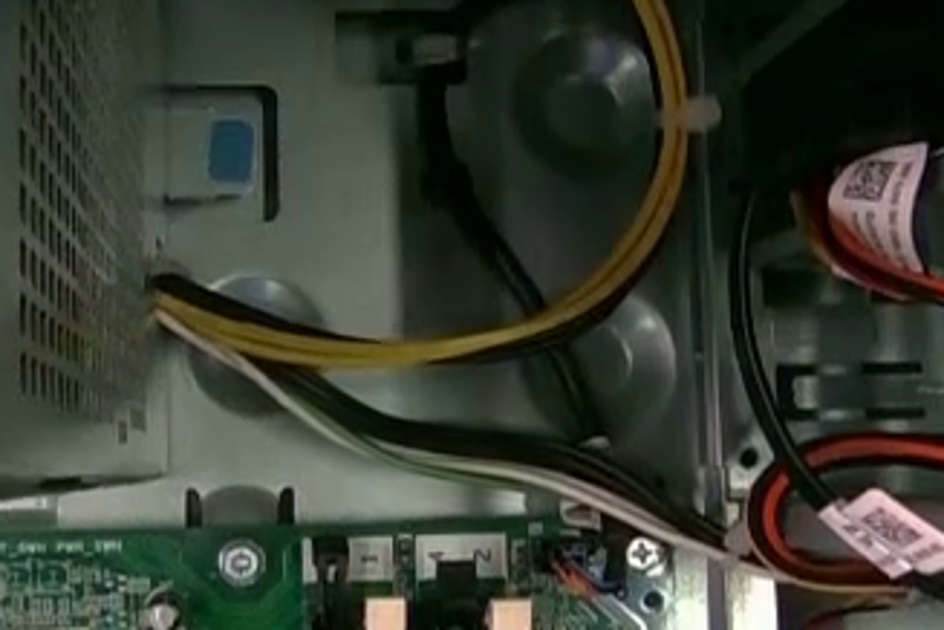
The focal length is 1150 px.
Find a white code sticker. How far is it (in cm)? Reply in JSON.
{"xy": [876, 189], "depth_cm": 15.8}
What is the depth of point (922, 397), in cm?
22.0
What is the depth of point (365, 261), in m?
0.22
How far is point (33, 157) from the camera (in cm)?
9.1
